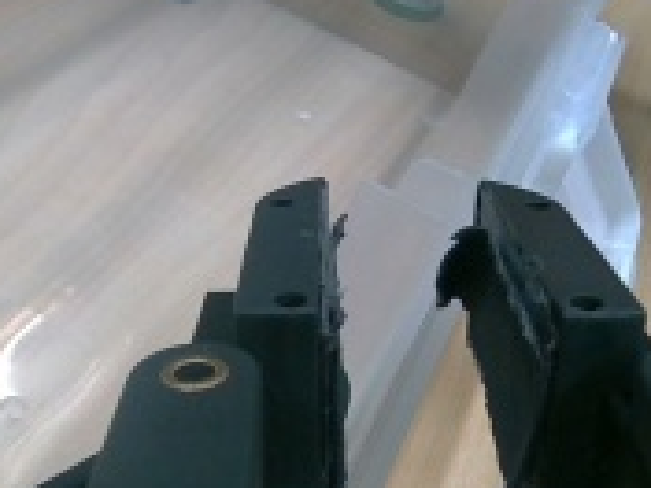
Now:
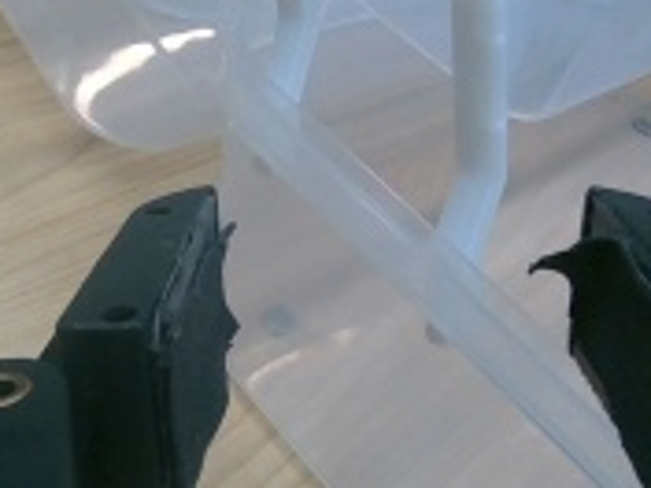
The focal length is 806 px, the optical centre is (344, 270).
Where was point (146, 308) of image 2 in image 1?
on the gripper
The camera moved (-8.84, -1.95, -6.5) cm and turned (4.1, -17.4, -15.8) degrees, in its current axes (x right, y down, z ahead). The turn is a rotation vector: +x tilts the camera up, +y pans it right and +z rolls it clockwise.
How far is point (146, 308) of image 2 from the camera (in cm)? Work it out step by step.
Same point in image 1: it moves with the camera, so can't triangulate
Depth ≈ 8.1 cm
